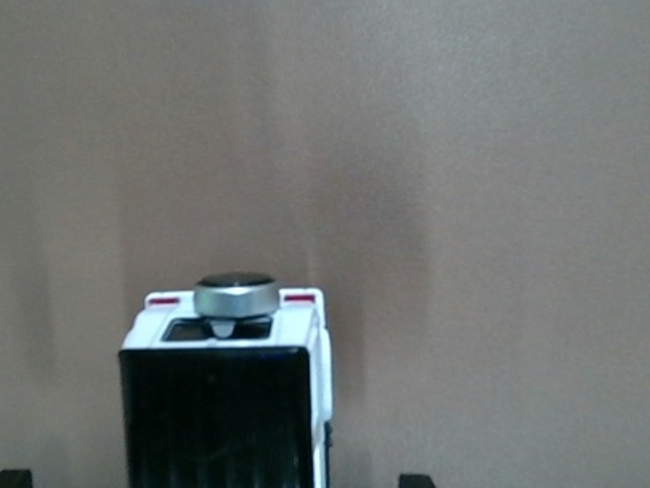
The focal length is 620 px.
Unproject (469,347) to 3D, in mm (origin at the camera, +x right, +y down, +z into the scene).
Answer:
(40, 29, 179)

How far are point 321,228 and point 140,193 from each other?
52mm

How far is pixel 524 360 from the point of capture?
0.591 feet

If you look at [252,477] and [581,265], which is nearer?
[252,477]

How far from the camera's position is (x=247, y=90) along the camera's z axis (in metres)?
0.17

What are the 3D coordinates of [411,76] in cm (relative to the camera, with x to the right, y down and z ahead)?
(2.3, -4.5, 17.2)

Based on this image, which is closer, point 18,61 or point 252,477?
point 252,477

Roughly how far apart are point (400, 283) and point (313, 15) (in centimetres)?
7.7

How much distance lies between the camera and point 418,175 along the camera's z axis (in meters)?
0.17

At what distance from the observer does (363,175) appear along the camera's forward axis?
174 mm

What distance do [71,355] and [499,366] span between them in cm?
12.4

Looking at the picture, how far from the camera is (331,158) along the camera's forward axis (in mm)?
173

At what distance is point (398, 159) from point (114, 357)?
99 mm

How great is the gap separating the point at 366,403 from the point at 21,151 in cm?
12.3

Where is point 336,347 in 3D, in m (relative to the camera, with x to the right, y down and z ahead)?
(0.003, 0.030, 0.178)

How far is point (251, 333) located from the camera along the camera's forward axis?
13.3 centimetres

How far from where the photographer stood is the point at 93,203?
171mm

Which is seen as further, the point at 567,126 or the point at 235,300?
the point at 567,126

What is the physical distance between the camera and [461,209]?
0.577 feet

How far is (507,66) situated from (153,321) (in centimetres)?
11.5

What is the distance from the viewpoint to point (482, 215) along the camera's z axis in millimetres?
176
